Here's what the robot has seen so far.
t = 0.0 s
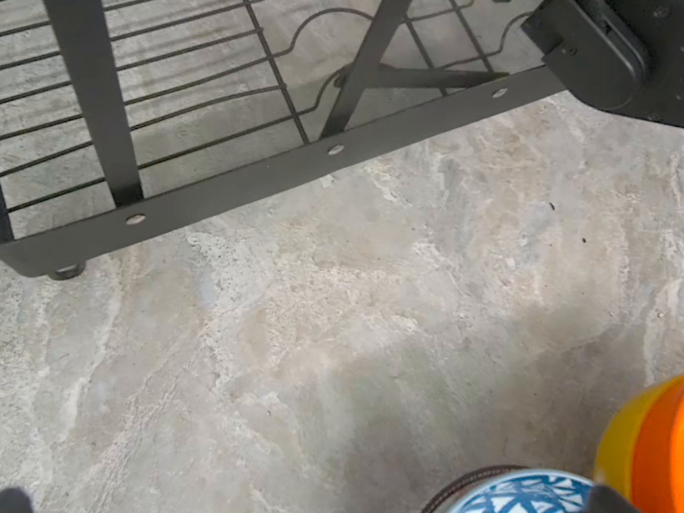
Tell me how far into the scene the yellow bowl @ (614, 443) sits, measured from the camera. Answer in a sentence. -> The camera is separated from the yellow bowl @ (614, 443) by 0.280 m.
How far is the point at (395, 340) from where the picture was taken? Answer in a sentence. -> The camera sees the point at (395, 340) at a depth of 0.309 m.
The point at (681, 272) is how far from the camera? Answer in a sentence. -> The camera sees the point at (681, 272) at a depth of 0.365 m.
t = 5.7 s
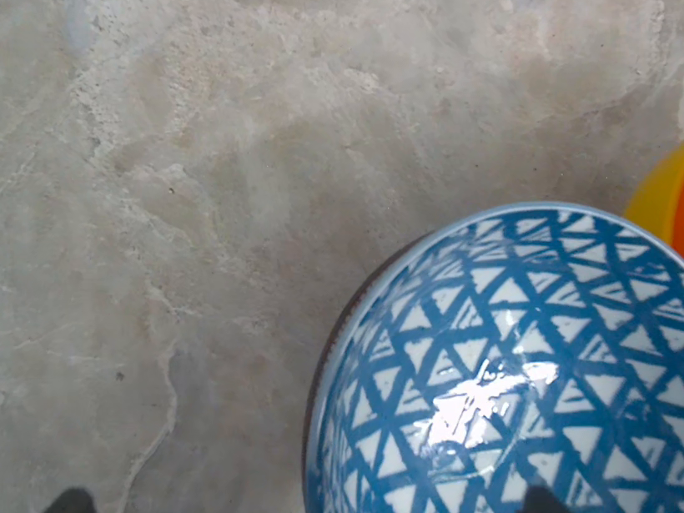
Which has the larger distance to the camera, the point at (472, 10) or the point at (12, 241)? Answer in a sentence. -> Of the point at (472, 10) and the point at (12, 241), the one farther from the camera is the point at (472, 10).
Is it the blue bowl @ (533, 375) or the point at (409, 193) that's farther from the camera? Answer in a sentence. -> Looking at the blue bowl @ (533, 375) and the point at (409, 193), the one further back is the point at (409, 193).
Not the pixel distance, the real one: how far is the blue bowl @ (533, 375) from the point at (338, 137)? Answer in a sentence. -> From the blue bowl @ (533, 375) to the point at (338, 137) it is 0.103 m.
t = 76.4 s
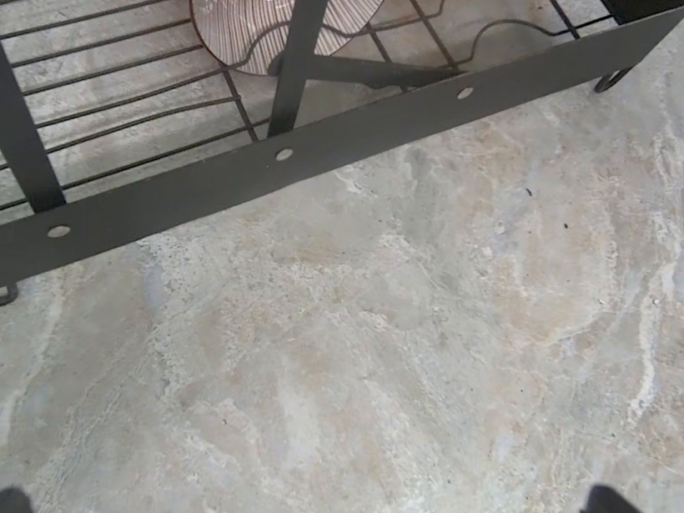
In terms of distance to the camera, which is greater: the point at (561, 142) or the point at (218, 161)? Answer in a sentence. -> Looking at the point at (561, 142) and the point at (218, 161), the one further back is the point at (561, 142).
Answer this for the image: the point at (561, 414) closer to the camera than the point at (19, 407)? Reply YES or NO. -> NO
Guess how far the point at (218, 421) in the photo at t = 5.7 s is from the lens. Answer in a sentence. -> Looking through the camera, the point at (218, 421) in the photo at t = 5.7 s is about 0.196 m away.
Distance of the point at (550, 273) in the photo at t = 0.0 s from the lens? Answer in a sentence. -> The range from the camera to the point at (550, 273) in the photo at t = 0.0 s is 0.342 m.
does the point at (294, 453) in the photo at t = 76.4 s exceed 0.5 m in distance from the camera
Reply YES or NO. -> NO
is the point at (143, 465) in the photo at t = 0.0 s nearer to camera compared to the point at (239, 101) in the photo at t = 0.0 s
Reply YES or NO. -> YES
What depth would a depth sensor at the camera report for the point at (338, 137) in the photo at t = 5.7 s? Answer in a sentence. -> Looking through the camera, the point at (338, 137) in the photo at t = 5.7 s is about 0.214 m away.
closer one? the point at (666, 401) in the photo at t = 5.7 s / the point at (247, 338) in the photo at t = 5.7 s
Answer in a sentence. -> Between the point at (666, 401) in the photo at t = 5.7 s and the point at (247, 338) in the photo at t = 5.7 s, the lens is nearest to the point at (666, 401) in the photo at t = 5.7 s.
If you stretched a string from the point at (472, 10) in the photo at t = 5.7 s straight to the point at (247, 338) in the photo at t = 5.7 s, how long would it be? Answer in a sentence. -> Measured in 3D, the distance from the point at (472, 10) in the photo at t = 5.7 s to the point at (247, 338) in the photo at t = 5.7 s is 0.157 m.
